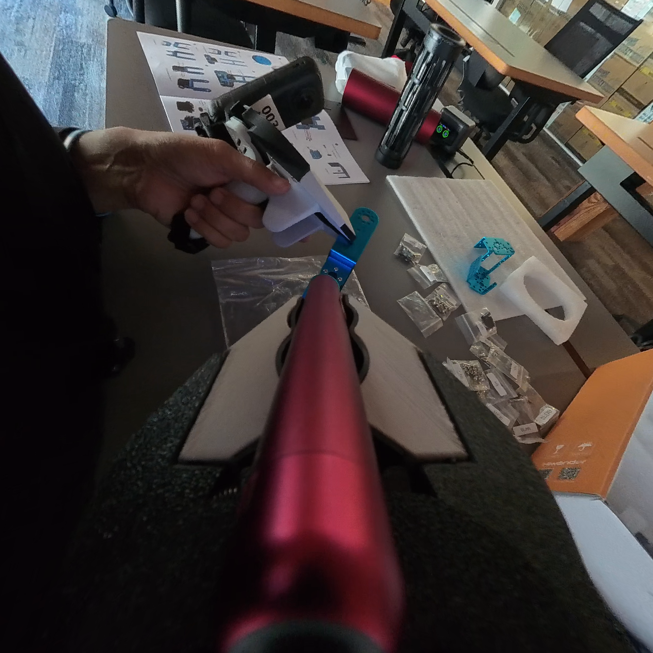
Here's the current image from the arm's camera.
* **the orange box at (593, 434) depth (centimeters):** 27.3
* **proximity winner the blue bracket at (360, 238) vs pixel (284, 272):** blue bracket at (360, 238)
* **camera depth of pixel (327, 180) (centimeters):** 44.7
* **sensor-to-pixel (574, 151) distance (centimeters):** 323.7
